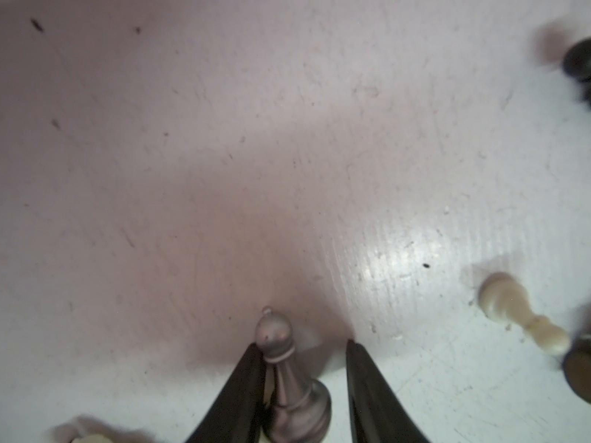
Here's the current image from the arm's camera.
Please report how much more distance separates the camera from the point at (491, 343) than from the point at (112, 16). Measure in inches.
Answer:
1.2
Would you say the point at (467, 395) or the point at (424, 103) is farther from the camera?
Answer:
point at (467, 395)
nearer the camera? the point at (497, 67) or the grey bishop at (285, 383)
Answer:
point at (497, 67)
